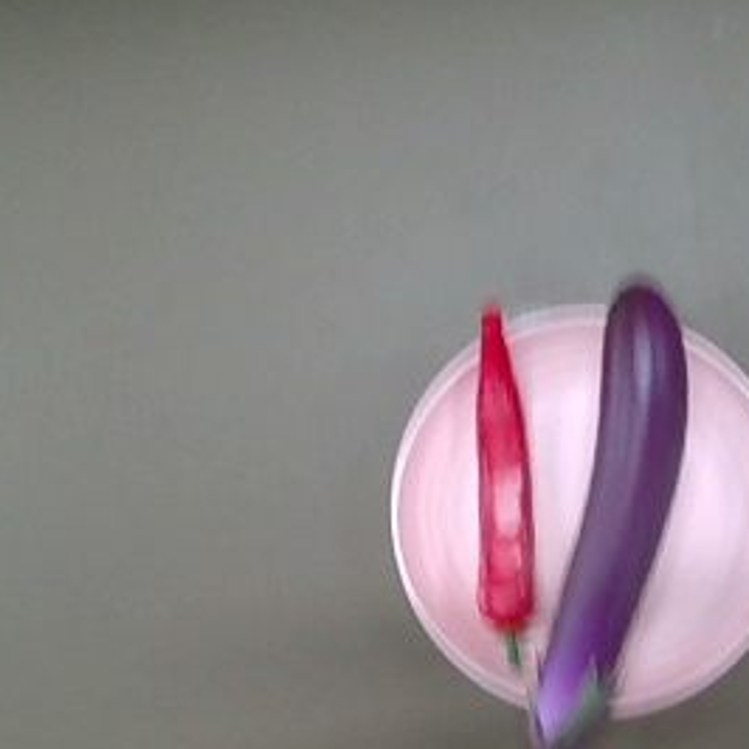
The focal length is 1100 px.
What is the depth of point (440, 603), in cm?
55.2
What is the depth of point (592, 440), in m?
0.545
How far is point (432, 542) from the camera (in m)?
0.551
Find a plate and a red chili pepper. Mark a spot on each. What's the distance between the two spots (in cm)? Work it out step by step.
Plate: at (730, 530), depth ≈ 54.0 cm
Red chili pepper: at (505, 488), depth ≈ 52.9 cm
Gap across the image ≈ 11.3 cm
Depth gap = 54.0 − 52.9 = 1.1 cm
Total distance = √(gap across the image² + depth gap²) = √(11.3² + 1.1²) = 11.4 cm
